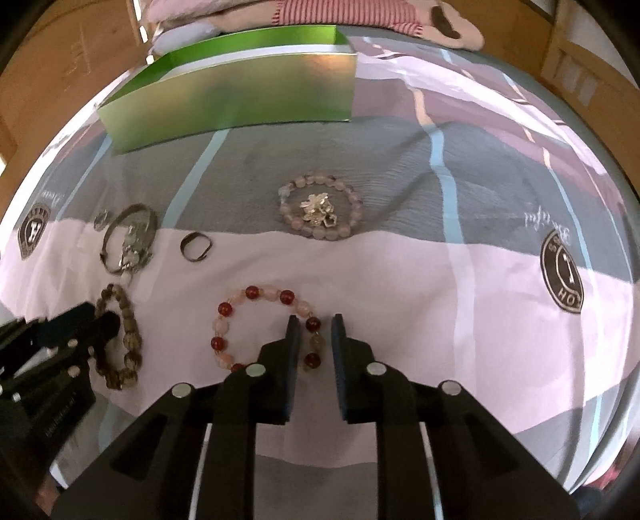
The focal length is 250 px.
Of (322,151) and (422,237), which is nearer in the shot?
(422,237)

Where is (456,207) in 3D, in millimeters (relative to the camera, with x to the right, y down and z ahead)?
(104, -39, 160)

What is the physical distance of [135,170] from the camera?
0.620ft

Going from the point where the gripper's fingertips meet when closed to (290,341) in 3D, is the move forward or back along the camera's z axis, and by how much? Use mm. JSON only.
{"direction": "back", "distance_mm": 33}

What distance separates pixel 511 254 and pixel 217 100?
276 millimetres

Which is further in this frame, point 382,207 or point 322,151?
point 322,151

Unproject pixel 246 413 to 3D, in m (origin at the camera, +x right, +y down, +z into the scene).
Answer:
(-0.020, 0.043, 0.058)

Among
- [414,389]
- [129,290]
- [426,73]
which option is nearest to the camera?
[414,389]

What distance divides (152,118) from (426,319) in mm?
290

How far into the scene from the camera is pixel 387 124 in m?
0.206

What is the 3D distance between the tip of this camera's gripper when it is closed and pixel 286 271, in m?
0.036

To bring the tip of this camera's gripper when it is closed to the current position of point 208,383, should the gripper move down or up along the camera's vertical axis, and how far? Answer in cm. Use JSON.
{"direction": "down", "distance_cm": 2.7}

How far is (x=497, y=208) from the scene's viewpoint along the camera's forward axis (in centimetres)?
16.1

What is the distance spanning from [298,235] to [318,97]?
5.22 inches

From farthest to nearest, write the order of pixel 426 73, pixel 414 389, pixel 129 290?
pixel 426 73, pixel 129 290, pixel 414 389

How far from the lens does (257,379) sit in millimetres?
72

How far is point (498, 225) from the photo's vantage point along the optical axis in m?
0.153

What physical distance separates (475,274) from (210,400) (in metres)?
0.158

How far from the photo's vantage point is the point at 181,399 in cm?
6.0

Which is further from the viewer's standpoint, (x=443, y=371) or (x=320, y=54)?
(x=320, y=54)

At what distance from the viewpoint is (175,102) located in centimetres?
16.7

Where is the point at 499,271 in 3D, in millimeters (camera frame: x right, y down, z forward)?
(126, 7, 136)

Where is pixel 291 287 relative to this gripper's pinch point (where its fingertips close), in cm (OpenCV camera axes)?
(-1.5, -2.2, 0.4)

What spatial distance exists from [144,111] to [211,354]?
23.3 centimetres

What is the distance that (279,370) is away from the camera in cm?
7.9

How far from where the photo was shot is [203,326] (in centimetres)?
12.2

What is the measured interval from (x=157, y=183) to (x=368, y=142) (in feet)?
0.620
